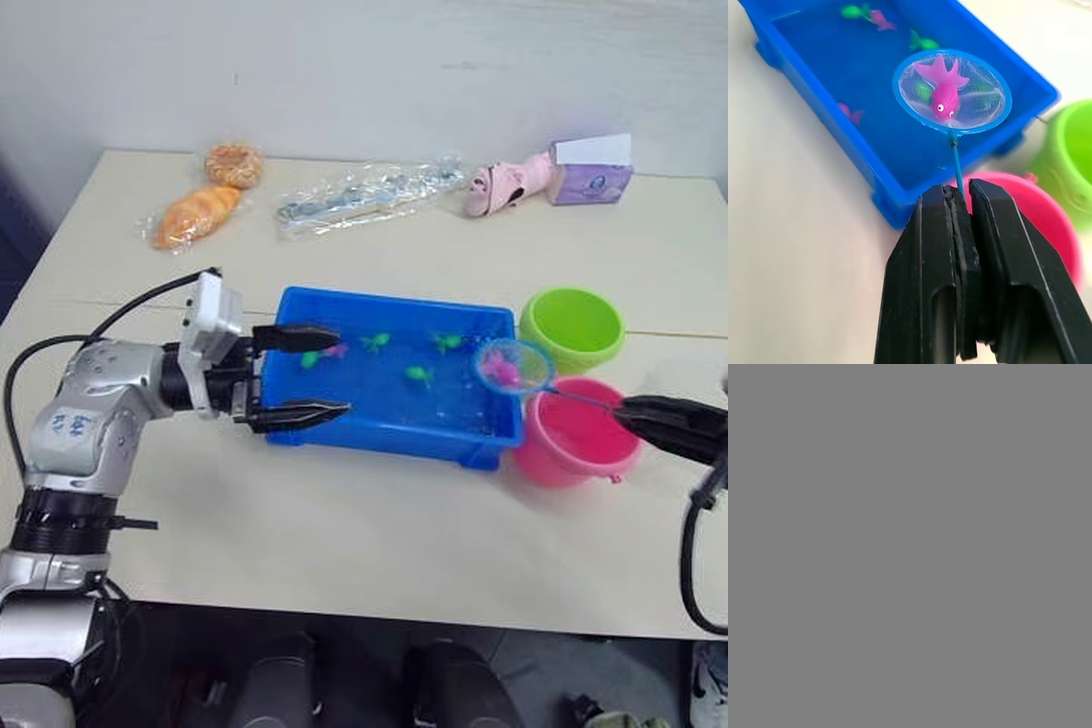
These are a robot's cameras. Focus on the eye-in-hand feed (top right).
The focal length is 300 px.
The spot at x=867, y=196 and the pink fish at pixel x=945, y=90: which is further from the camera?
Looks like the spot at x=867, y=196.

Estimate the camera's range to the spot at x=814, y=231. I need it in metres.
I'd estimate 0.266 metres.

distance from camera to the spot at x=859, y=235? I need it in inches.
10.6 inches.

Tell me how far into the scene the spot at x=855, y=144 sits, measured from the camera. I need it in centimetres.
That's 23.6 centimetres.

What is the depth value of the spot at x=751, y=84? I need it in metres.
Somewhere near 0.321 metres.

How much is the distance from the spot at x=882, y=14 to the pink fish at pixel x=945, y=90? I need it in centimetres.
Approximately 24.4 centimetres.

